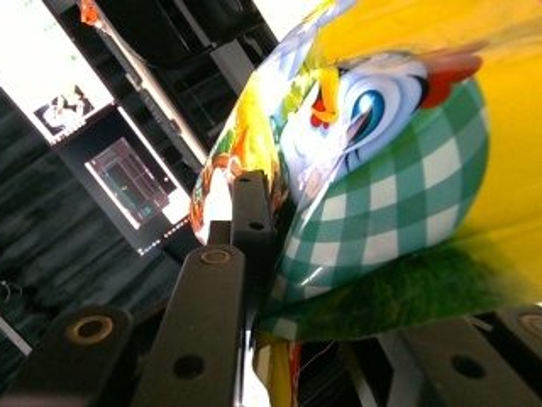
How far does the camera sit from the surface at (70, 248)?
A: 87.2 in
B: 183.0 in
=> A
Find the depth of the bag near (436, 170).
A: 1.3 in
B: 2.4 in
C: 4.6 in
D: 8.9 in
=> B
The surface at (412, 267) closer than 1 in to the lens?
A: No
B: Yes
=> A
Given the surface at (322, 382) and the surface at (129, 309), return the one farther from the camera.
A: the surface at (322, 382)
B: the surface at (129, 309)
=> B
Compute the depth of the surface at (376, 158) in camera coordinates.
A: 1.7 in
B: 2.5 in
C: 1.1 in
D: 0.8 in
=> B
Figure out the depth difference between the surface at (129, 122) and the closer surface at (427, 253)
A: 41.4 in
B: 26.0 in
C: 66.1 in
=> C
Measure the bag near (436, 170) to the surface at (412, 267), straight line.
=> 0.7 in
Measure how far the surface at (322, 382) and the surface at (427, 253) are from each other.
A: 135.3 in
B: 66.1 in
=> B
